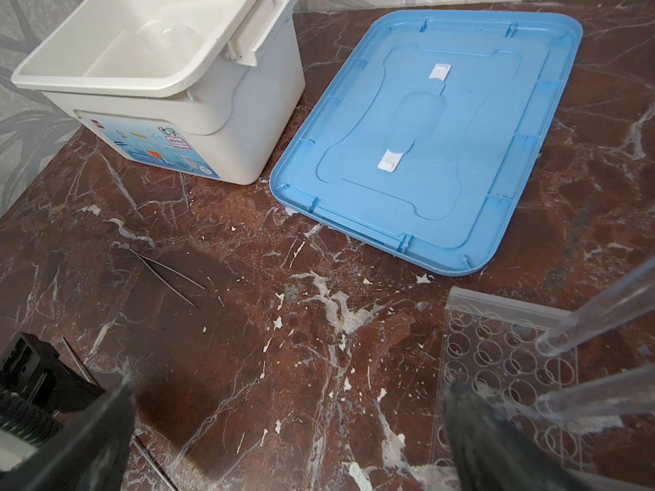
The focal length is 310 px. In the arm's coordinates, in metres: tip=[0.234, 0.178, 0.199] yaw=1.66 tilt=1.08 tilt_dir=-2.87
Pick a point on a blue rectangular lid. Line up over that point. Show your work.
Blue rectangular lid: pixel (410, 154)
Going straight down, the gripper lands at: (362, 420)
Error right in the image ≈ 0.089 m
Error up in the image ≈ 0.234 m
Image right, in the arm's axes = (cos(yaw), sin(yaw)) = (cos(1.66), sin(1.66)) = (-0.089, 0.996)
Image up, in the arm's axes = (-sin(yaw), cos(yaw)) = (-0.996, -0.089)
Move = error right × image right + error up × image up = 0.089 × (-0.089, 0.996) + 0.234 × (-0.996, -0.089) = (-0.241, 0.068) m
Target = tip + move = (0.234, 0.178) + (-0.241, 0.068) = (-0.007, 0.246) m
Length of the move = √((-0.241)² + 0.068²) = 0.250 m
Lined up to begin with (within 0.02 m)? 0.250 ≥ 0.02, so no
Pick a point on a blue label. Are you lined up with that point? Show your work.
Blue label: pixel (151, 141)
Going straight down, the gripper lands at: (362, 420)
Error right in the image ≈ -0.210 m
Error up in the image ≈ 0.284 m
Image right, in the arm's axes = (cos(yaw), sin(yaw)) = (cos(1.66), sin(1.66)) = (-0.089, 0.996)
Image up, in the arm's axes = (-sin(yaw), cos(yaw)) = (-0.996, -0.089)
Move = error right × image right + error up × image up = -0.210 × (-0.089, 0.996) + 0.284 × (-0.996, -0.089) = (-0.264, -0.234) m
Target = tip + move = (0.234, 0.178) + (-0.264, -0.234) = (-0.030, -0.056) m
Length of the move = √((-0.264)² + (-0.234)²) = 0.353 m
Lined up (within 0.02 m)? 0.353 ≥ 0.02, so no
